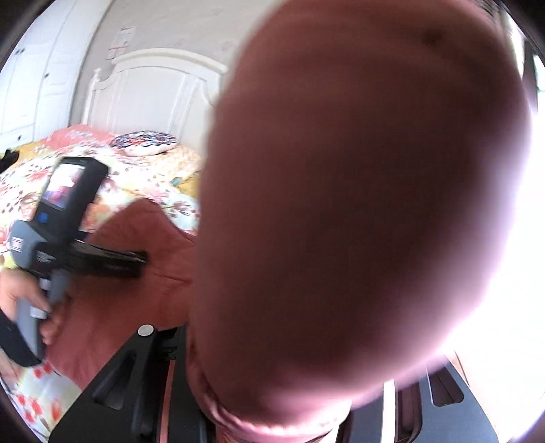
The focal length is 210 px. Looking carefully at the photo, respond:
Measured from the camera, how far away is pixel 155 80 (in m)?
0.961

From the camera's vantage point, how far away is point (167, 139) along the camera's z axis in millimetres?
1006

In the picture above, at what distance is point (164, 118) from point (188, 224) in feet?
3.428

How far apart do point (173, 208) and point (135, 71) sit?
1.331m

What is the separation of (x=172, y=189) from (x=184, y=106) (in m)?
0.819

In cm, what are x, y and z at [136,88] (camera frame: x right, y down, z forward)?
(-94.5, -93.8, 98.2)

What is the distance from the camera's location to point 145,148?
81.2 cm

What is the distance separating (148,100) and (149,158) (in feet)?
1.894

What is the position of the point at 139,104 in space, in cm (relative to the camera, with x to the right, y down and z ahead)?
(-91.2, -82.2, 103.3)

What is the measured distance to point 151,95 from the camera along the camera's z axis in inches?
39.72

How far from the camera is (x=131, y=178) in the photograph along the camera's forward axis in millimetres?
448

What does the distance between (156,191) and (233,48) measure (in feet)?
3.404

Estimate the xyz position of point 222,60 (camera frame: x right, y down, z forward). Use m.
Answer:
(-0.303, -0.982, 0.937)

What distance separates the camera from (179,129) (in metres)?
1.096

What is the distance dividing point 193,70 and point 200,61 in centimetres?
6.6

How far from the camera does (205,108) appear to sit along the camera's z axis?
1035mm

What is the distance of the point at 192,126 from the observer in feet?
3.555

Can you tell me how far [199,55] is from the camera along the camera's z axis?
36.52 inches
